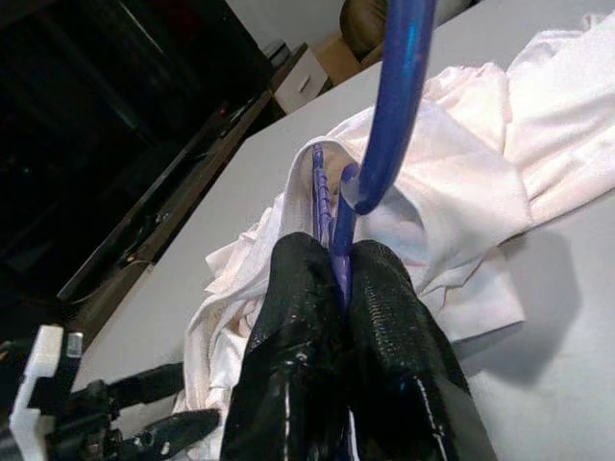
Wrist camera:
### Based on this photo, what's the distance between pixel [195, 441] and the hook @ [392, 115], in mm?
301 mm

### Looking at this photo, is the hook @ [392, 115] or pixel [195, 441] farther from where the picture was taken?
pixel [195, 441]

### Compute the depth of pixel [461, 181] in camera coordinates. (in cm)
22.7 cm

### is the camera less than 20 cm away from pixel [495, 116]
no

